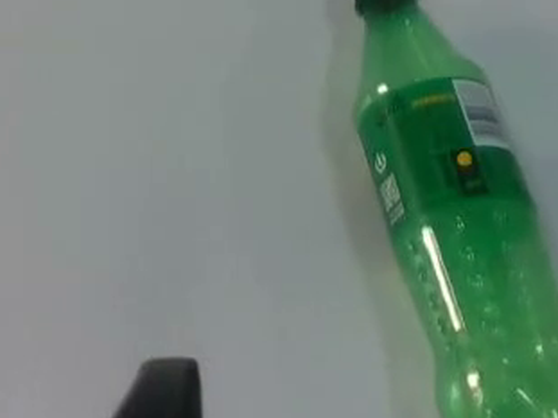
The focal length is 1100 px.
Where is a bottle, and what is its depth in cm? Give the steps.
Location: (521, 390)
Opposite edges: (393, 245), (527, 193)
Size in the image = √((527 - 393)² + (245 - 193)²) = 144 px
Physical size ≈ 5.7 cm
Depth = focal length × physical size / size in the image = 1100 × 5.7 / 144 = 43.5 cm
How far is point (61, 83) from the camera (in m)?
0.52
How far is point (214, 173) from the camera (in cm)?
50.0
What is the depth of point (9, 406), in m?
0.43
